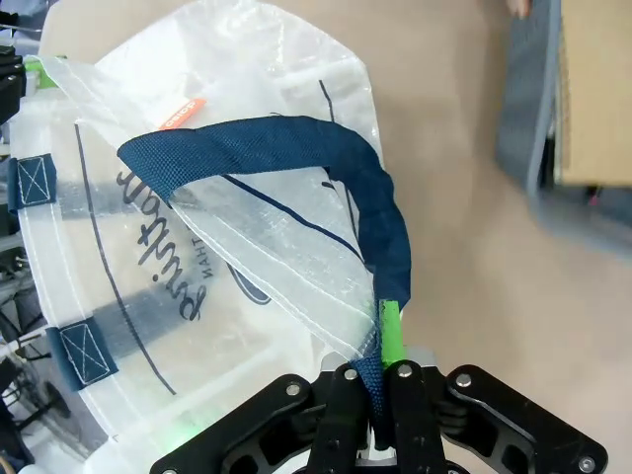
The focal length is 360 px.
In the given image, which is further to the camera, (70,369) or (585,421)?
(585,421)

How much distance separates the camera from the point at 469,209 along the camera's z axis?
300 millimetres

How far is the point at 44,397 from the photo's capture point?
2033 mm

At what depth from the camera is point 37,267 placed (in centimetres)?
16.2

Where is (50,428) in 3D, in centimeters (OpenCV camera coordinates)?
(-209.6, 145.0, 197.7)

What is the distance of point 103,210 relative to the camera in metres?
0.210

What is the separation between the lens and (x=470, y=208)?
0.300 meters

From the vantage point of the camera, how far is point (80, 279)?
0.184 m

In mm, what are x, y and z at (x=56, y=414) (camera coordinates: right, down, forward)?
(-2036, 1332, 2034)

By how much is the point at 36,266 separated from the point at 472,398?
222mm

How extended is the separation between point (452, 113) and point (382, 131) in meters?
0.066

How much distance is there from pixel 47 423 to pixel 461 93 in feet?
10.653

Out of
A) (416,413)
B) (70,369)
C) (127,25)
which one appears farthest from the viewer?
(127,25)

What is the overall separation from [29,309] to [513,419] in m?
2.568

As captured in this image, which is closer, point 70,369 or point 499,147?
point 70,369

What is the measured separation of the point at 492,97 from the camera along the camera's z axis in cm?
27.0

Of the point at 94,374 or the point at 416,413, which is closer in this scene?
the point at 416,413

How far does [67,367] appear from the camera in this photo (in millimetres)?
152

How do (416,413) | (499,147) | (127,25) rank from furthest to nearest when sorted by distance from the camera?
1. (127,25)
2. (499,147)
3. (416,413)

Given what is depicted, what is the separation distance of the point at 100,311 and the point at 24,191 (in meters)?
0.091

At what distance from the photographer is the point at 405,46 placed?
0.920ft

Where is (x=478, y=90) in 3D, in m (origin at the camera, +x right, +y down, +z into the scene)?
(0.142, -0.135, 0.273)
